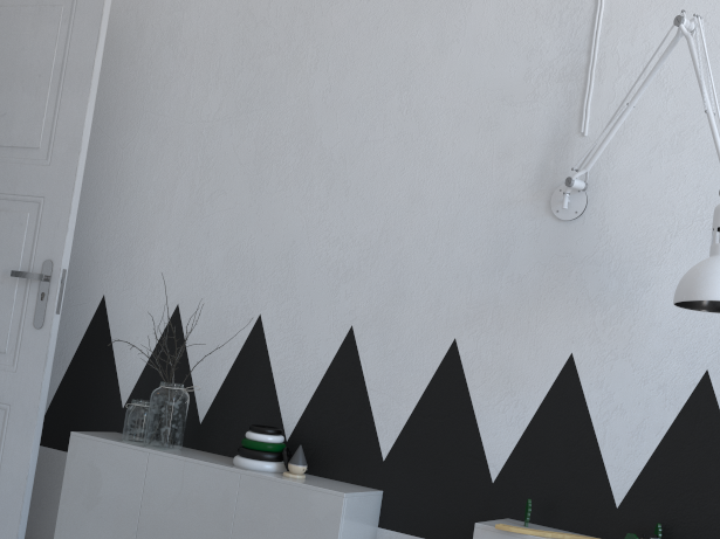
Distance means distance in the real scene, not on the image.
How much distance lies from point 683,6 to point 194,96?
4.91 feet

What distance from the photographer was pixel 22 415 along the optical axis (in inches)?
123

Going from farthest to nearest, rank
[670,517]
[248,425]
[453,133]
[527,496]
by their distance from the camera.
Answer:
1. [248,425]
2. [453,133]
3. [527,496]
4. [670,517]

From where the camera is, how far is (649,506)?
2276 millimetres

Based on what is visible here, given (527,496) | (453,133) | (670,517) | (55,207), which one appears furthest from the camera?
(55,207)

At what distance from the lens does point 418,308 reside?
268 cm

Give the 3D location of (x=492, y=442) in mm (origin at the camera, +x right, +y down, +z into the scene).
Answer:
(322, 422, 2505)

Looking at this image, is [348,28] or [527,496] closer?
[527,496]

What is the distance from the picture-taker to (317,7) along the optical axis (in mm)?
3006

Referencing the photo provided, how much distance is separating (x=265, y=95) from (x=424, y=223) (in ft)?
2.27

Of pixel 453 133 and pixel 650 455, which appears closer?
pixel 650 455

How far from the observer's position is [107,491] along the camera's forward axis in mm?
2932

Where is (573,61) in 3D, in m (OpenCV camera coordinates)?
(0.52, -0.51, 2.54)

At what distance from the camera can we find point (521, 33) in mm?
2631

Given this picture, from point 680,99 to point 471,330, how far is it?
29.2 inches

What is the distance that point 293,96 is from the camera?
3.01 meters

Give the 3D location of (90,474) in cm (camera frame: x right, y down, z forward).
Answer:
(-77, 58, 298)

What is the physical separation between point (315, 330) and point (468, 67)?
2.67ft

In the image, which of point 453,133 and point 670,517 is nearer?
point 670,517

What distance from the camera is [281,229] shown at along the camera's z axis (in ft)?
9.70

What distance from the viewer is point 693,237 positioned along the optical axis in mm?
2312

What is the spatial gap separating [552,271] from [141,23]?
5.49ft

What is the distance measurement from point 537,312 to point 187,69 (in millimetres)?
1419
